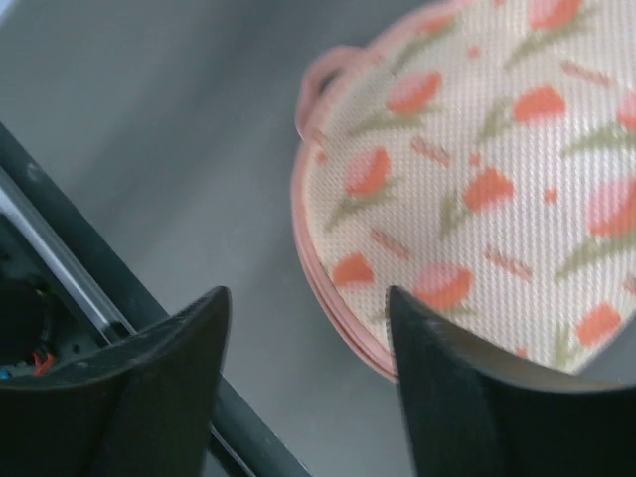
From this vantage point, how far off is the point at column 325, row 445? 23.7 cm
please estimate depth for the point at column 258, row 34 28.1 cm
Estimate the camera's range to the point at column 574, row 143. 17.1 cm
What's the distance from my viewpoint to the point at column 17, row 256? 30.6 cm
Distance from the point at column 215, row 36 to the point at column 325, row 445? 29.6 cm
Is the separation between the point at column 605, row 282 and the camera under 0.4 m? yes
